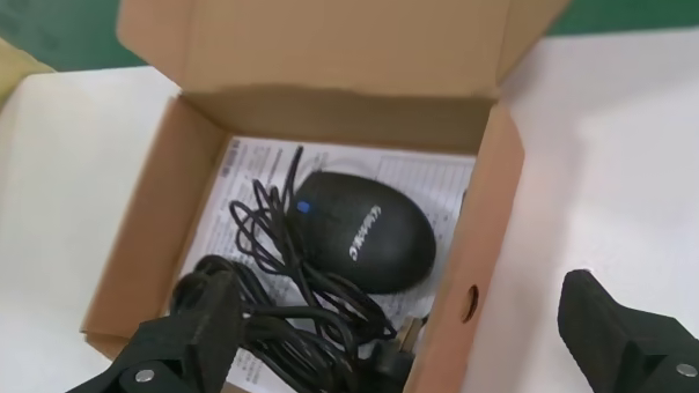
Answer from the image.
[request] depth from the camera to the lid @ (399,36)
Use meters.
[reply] 0.259 m
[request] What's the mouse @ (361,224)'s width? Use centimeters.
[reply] 5.3 cm
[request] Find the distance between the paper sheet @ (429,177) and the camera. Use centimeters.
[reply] 29.1 cm
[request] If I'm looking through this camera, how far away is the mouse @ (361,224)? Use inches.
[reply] 10.2 in
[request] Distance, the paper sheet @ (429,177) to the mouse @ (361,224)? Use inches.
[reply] 2.3 in
